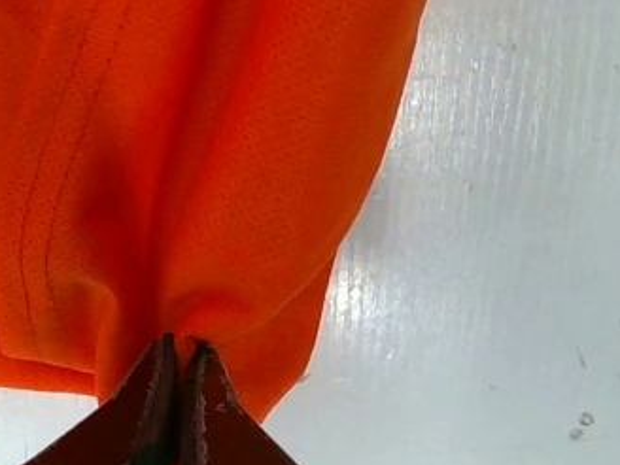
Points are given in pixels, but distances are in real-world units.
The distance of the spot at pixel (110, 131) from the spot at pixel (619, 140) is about 12 cm.
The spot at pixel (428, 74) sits 17 cm from the camera.
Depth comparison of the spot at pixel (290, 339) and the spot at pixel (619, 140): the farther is the spot at pixel (619, 140).
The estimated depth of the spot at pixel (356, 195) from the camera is 15 cm.
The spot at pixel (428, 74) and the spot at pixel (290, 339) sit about 7 cm from each other.
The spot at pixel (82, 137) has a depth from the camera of 14 cm.
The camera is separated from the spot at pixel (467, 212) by 19 cm.
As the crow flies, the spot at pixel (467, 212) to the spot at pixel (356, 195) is 5 cm.
